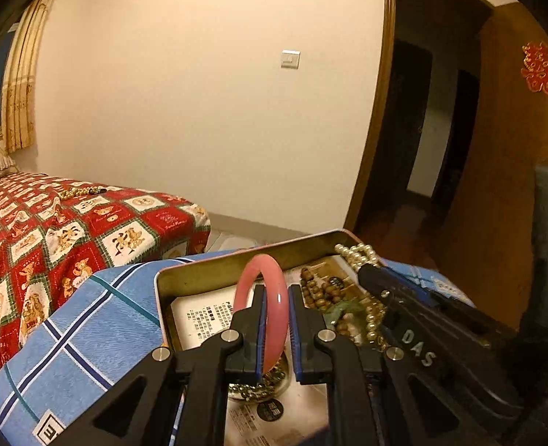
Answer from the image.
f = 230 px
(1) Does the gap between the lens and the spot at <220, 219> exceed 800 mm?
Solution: yes
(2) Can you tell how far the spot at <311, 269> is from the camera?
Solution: 243 mm
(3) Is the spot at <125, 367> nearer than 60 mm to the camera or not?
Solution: no
